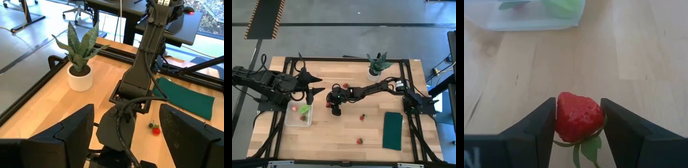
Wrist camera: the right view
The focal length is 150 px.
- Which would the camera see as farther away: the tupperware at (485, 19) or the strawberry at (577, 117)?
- the tupperware
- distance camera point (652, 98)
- approx. 0.151 metres
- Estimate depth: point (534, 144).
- approx. 0.062 metres
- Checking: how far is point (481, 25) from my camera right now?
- approx. 0.187 metres
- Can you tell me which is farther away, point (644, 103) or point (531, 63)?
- point (531, 63)
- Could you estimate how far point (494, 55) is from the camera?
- approx. 0.186 metres
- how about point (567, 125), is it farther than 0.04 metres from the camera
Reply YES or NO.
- YES
